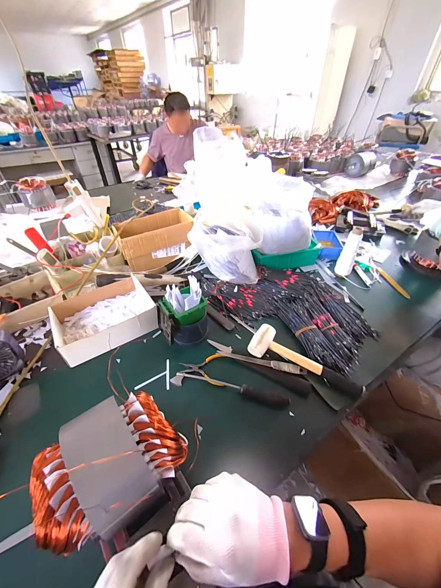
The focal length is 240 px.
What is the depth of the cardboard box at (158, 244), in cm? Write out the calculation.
Edge pixels: (117, 242), (193, 221)
Physical size parallel to the image plane ≈ 29.5 cm
Size in pixels = √((193 − 117)² + (242 − 221)²) = 79 px
Depth = focal length × physical size / size in pixels = 240 × 29.5 / 79 = 89.6 cm
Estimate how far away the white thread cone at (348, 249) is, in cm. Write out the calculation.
Edge pixels: (356, 227), (340, 277)
Physical size parallel to the image plane ≈ 17.3 cm
Size in pixels = √((356 − 340)² + (277 − 227)²) = 52 px
Depth = focal length × physical size / size in pixels = 240 × 17.3 / 52 = 79.8 cm
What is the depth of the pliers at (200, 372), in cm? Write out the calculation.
Edge pixels: (182, 364), (225, 386)
Physical size parallel to the image plane ≈ 11.7 cm
Size in pixels = √((225 − 182)² + (386 − 364)²) = 48 px
Depth = focal length × physical size / size in pixels = 240 × 11.7 / 48 = 58.5 cm
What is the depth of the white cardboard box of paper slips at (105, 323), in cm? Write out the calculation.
Edge pixels: (54, 345), (153, 300)
Physical size parallel to the image plane ≈ 29.8 cm
Size in pixels = √((153 − 54)² + (345 − 300)²) = 109 px
Depth = focal length × physical size / size in pixels = 240 × 29.8 / 109 = 65.6 cm
